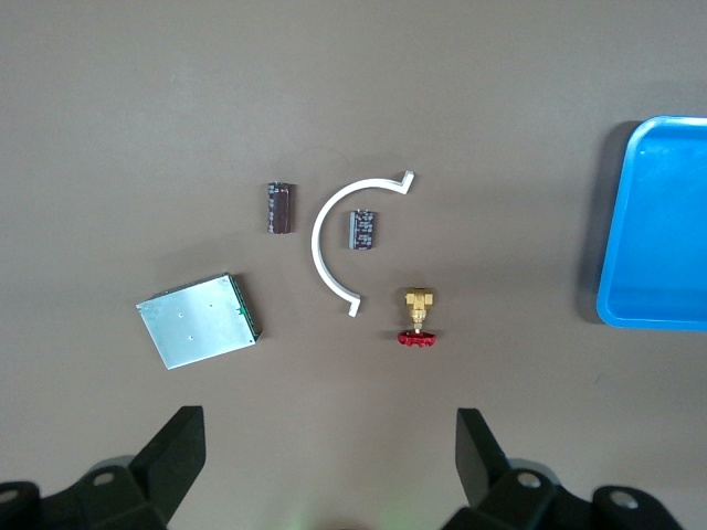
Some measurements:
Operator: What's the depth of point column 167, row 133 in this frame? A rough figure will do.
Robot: 53 cm.
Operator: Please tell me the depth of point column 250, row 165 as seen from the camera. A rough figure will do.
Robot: 54 cm.
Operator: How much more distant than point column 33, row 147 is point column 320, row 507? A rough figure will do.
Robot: 13 cm.
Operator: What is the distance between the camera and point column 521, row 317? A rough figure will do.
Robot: 58 cm.
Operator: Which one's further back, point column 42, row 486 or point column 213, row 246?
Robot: Point column 42, row 486.
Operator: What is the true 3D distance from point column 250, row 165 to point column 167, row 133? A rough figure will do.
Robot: 11 cm.
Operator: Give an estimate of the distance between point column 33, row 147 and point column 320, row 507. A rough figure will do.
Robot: 65 cm.
